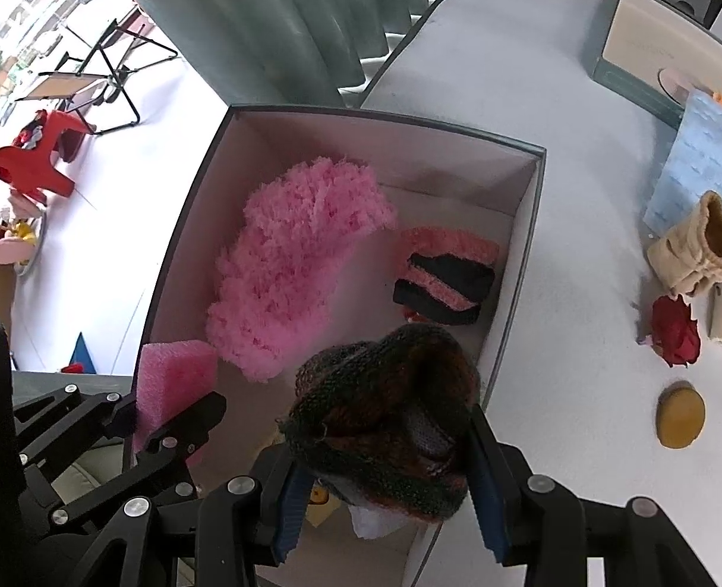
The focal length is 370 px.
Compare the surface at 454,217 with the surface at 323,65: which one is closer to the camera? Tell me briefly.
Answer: the surface at 454,217
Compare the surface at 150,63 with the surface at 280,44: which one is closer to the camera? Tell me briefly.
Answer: the surface at 280,44
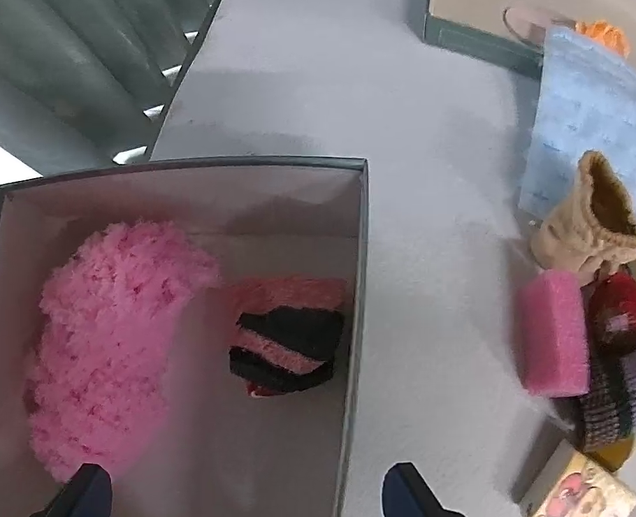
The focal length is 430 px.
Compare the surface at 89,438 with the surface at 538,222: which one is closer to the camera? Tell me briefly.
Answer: the surface at 89,438
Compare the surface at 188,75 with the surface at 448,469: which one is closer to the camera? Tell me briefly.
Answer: the surface at 448,469
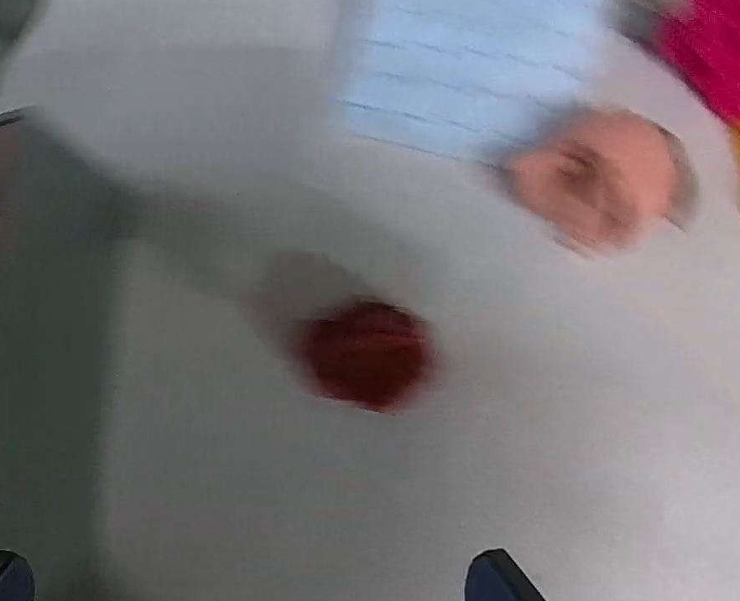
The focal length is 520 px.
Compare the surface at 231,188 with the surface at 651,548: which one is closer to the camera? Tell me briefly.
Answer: the surface at 651,548
